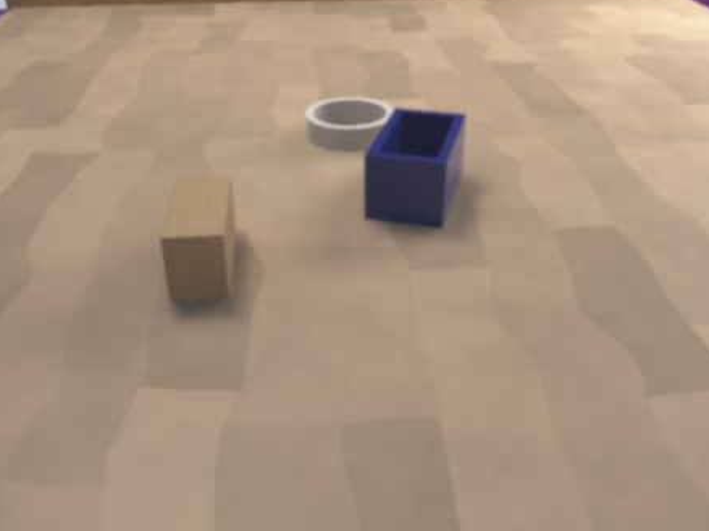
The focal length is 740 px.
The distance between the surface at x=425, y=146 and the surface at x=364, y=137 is 0.076 m.
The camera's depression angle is 32 degrees.
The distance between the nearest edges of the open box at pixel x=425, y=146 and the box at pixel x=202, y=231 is 0.105 m.
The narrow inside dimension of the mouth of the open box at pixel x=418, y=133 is 0.048 m.
